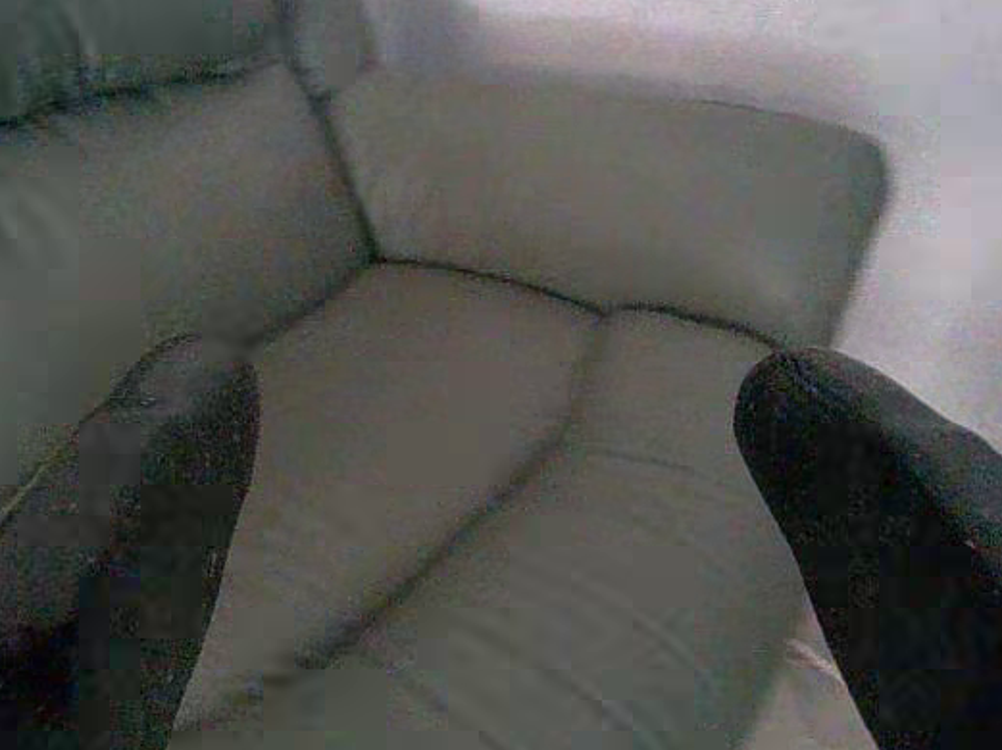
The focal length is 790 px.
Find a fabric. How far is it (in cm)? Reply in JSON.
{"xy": [608, 200], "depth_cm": 79.8}
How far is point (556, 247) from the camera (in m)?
0.823
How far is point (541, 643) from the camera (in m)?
0.499
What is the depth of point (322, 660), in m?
0.504
